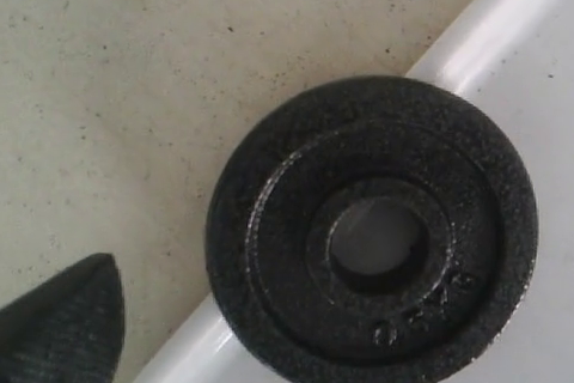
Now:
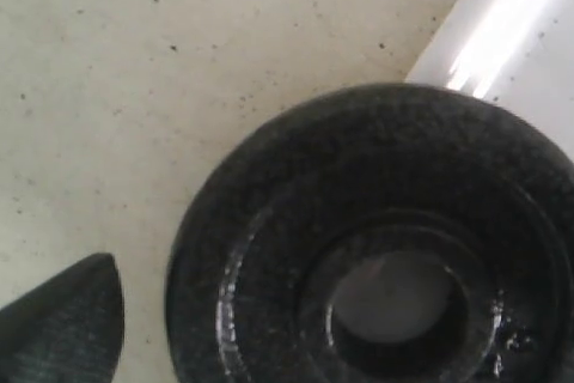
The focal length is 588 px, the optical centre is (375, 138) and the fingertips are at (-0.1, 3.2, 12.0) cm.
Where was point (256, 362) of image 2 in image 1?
[267, 268]
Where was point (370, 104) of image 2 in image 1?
[383, 87]
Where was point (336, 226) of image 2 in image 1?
[344, 172]
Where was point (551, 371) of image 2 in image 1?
[482, 305]
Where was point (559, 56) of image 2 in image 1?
[514, 78]
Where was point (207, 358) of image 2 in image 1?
[235, 256]
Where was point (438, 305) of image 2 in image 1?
[405, 250]
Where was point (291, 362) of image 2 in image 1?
[293, 271]
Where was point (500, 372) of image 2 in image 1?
[444, 302]
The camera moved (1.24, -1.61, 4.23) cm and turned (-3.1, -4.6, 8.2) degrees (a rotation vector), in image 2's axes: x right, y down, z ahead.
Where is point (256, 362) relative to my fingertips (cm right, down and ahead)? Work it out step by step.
Match in image 1: (267, 268)
Lens distortion: small
With the camera's turn undone = (267, 268) rotated by (3.1, 4.6, -8.2) degrees = (333, 244)
Parallax in y = 244 - 362 = -118 px
Pixels from centre = 244 - 138 = 106 px
Depth = (focal length * move down - pixels from centre * move ahead) / parallax = (588 * (-1.61) - 106 * 4.23) / (-118) = (-946.68 - 448.38) / (-118) = -1395.06 / (-118) = 11.8 cm
Right of the camera = (x - centre x) * depth / focal length = (256 - 375) * 11.8 / 588 = -2.4 cm
Down from the camera = (y - centre y) * depth / focal length = (362 - 138) * 11.8 / 588 = 4.5 cm
Offset = (right, down, depth) - fingertips = (-2.4, 4.5, 11.8) - (-0.1, 3.2, 12.0) = (-2.3, 1.3, -0.2) cm
Would closing now pinch that exact spot? maybe
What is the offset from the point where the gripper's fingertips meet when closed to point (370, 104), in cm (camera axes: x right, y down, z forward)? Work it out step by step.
Match in image 1: (383, 87)
Lens distortion: small
With the camera's turn undone = (383, 87) rotated by (3.1, 4.6, -8.2) degrees = (421, 51)
Parallax in y = 51 - 104 = -53 px
Pixels from centre = 51 - 138 = -87 px
Depth = (focal length * move down - pixels from centre * move ahead) / parallax = (588 * (-1.61) - (-87) * 4.23) / (-53) = (-946.68 - (-368.01)) / (-53) = -578.67 / (-53) = 10.9 cm
Right of the camera = (x - centre x) * depth / focal length = (370 - 375) * 10.9 / 588 = -0.1 cm
Down from the camera = (y - centre y) * depth / focal length = (104 - 138) * 10.9 / 588 = -0.6 cm
Offset = (right, down, depth) - fingertips = (-0.1, -0.6, 10.9) - (-0.1, 3.2, 12.0) = (0.0, -3.8, -1.1) cm
Would closing now pinch that exact spot? no
